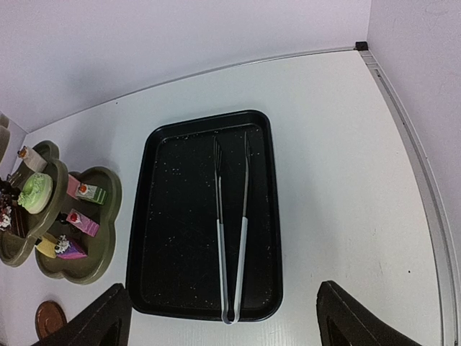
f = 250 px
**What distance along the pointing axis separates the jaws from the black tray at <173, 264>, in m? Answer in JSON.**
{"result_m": 0.204}

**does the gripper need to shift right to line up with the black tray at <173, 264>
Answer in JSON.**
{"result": false}

